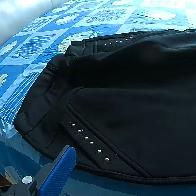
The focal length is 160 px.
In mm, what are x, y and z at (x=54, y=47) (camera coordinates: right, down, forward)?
(-148, -162, 470)

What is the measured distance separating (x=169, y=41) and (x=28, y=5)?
36.09 inches

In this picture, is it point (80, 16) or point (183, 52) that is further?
point (80, 16)

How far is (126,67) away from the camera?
0.27 meters

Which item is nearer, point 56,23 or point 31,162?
point 31,162

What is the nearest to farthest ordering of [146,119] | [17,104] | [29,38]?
[146,119] → [17,104] → [29,38]

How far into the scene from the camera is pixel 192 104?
193 millimetres

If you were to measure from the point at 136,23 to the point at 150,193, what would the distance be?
485 millimetres

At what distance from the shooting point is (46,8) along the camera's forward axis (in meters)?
0.90

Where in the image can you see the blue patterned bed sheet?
(92, 13)

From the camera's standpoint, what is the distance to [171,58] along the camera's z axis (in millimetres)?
251

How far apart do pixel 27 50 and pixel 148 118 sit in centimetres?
52.2

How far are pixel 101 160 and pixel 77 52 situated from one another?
0.837 feet

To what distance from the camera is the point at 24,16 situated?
2.546ft

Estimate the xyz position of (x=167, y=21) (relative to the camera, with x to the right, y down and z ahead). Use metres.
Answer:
(0.224, -0.272, 0.443)

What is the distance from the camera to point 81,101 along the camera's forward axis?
24.4 centimetres

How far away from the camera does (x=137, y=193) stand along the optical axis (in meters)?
0.15

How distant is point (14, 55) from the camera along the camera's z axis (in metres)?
0.53
